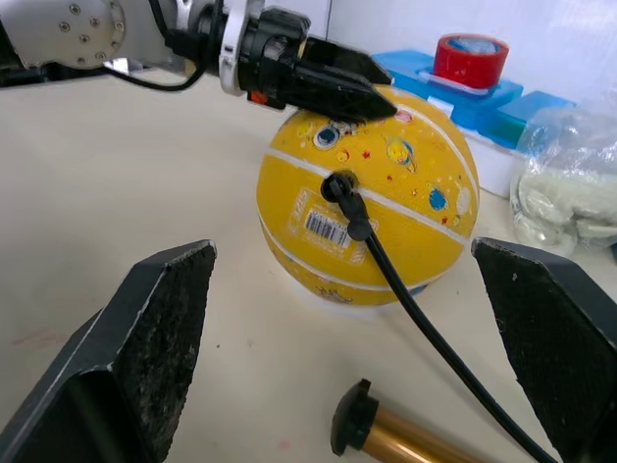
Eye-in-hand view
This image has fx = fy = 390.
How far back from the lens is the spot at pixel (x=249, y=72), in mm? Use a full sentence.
The spot at pixel (x=249, y=72) lies at roughly 243 mm from the camera.
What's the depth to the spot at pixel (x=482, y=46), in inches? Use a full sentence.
Relative to the camera, the spot at pixel (x=482, y=46) sits at a depth of 22 in.
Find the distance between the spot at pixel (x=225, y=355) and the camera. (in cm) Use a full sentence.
In this image, the depth of the spot at pixel (x=225, y=355) is roughly 28 cm.
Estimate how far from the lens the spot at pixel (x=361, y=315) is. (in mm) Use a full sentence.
The distance from the camera to the spot at pixel (x=361, y=315) is 326 mm.
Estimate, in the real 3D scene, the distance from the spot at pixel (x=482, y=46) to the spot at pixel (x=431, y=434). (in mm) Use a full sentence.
A straight line from the spot at pixel (x=482, y=46) to the spot at pixel (x=431, y=434) would be 549 mm long.
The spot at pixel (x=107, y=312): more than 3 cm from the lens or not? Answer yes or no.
Yes
